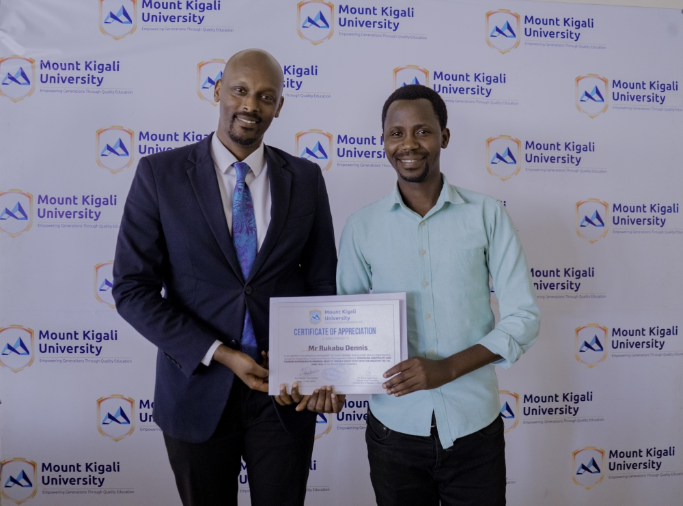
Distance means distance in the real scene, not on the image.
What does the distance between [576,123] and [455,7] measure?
92 cm

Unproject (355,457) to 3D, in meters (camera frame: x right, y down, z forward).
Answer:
(0.08, 1.11, 2.60)

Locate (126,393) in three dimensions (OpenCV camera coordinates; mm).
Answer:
(-1130, 738, 2527)

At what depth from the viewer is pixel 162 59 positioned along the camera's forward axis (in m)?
2.49

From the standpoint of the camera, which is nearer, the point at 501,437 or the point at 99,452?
the point at 501,437

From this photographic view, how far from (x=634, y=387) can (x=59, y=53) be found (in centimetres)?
358

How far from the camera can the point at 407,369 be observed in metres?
1.39

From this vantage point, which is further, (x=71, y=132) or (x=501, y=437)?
(x=71, y=132)

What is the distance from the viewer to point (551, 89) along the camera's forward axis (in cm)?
265

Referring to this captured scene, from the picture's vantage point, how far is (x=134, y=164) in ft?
8.21

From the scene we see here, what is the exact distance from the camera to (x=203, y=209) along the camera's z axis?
1.46 m

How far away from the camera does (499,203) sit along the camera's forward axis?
5.04 ft

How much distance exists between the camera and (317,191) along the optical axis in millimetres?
1688

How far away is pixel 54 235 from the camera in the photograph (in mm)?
2490

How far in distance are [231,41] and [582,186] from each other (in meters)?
2.04

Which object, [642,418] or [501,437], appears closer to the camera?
[501,437]

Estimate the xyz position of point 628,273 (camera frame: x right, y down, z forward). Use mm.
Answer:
(1598, 114, 2689)

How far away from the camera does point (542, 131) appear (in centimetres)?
264

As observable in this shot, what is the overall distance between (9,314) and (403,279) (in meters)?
2.14

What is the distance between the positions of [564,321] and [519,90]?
129 centimetres

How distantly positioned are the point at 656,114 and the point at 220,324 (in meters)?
2.66
